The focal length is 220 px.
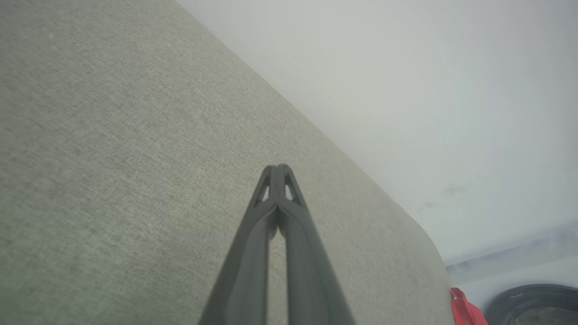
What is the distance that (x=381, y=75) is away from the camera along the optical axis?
56.6cm

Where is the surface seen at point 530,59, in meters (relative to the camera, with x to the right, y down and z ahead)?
(0.599, -0.234, 0.505)

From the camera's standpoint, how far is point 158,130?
0.189 metres

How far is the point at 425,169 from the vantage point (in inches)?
28.90

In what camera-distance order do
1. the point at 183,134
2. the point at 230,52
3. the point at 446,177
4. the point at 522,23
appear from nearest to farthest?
the point at 183,134, the point at 230,52, the point at 522,23, the point at 446,177

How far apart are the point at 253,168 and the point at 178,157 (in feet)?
0.262

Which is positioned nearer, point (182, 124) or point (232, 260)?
point (232, 260)

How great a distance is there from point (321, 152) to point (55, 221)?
1.106 ft

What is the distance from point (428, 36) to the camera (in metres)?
0.504

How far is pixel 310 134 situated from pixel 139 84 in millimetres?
278

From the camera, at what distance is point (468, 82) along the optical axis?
55.7 cm

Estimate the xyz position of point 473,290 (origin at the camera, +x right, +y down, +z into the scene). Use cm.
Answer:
(85.0, 62.6, 95.5)

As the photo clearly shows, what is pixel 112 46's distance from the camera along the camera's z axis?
205mm

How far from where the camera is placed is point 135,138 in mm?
171

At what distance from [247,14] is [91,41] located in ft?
1.316

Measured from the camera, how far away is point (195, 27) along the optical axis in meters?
0.350

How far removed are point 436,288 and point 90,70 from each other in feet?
2.076

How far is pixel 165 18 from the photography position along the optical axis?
300mm

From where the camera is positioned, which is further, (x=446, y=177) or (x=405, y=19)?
(x=446, y=177)

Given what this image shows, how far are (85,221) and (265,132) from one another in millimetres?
208

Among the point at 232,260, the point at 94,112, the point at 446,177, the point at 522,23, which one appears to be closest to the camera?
the point at 232,260

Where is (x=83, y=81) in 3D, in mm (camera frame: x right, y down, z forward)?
(-160, -57, 167)

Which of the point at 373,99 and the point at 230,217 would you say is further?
the point at 373,99
